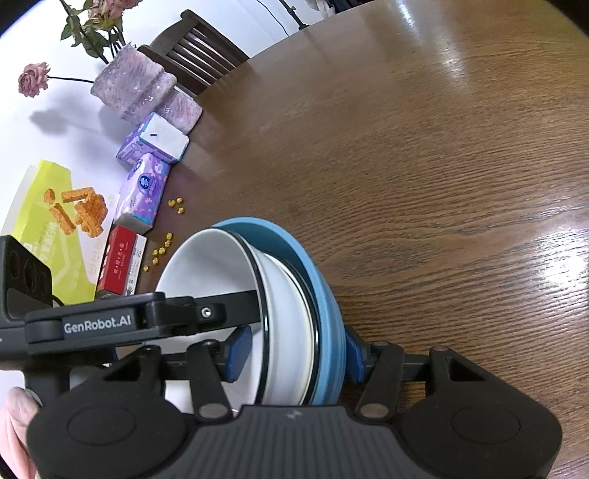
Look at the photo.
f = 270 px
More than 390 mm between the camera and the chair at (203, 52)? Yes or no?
yes
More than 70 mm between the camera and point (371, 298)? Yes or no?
yes
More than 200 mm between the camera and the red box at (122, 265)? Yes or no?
yes
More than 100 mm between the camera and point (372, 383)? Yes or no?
no
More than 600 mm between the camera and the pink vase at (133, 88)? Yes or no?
no
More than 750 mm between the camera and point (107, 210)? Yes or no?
no
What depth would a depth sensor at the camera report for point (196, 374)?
approx. 73 mm
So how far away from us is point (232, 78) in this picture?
approx. 503 mm
